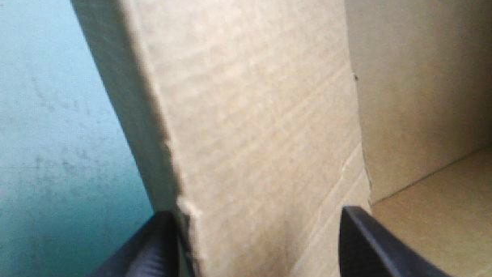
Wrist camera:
**In the gripper's frame, what is the left/right and up/down move toward the box seen at (x=227, y=59)? Answer in a sentence.**
Shift it 0.4 inches left and 2.1 inches up.

**How far should I advance the hand so its fingertips are level with the box seen at (x=227, y=59)? Answer in a sentence.**
That'd be 0.3 inches.

